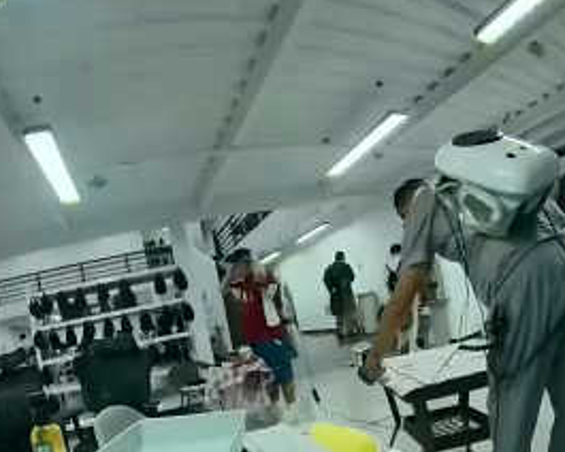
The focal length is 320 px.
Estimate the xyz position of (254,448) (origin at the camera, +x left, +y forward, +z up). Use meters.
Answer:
(0.018, 0.356, -0.281)

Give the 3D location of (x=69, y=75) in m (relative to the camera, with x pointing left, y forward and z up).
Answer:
(1.252, 1.807, 1.066)

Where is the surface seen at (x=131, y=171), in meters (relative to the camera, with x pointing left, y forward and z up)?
(1.450, 3.074, 0.608)

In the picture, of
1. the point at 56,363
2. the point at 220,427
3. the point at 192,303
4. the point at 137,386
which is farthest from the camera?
the point at 192,303

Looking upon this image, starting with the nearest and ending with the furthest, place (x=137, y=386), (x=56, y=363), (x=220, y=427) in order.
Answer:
(x=220, y=427) → (x=137, y=386) → (x=56, y=363)

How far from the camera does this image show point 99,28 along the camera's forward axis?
1.645 meters

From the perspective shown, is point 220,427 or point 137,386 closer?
point 220,427

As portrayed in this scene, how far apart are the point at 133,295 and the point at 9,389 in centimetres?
177.5

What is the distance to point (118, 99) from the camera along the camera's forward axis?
2213mm

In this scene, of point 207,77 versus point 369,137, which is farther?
point 369,137

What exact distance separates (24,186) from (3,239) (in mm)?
1190

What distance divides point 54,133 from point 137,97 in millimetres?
712

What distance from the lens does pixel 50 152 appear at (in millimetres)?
1870

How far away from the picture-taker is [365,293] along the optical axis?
4875mm

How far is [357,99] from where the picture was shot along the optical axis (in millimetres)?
3261

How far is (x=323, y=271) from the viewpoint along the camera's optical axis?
523.1 cm

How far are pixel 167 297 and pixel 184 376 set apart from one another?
2.982ft

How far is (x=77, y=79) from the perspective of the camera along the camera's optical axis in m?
1.880

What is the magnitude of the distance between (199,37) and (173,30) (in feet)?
0.592

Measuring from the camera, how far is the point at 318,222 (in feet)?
16.885

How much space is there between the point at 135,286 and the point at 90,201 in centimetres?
111.6

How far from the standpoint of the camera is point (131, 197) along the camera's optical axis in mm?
3552

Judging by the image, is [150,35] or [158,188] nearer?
[150,35]
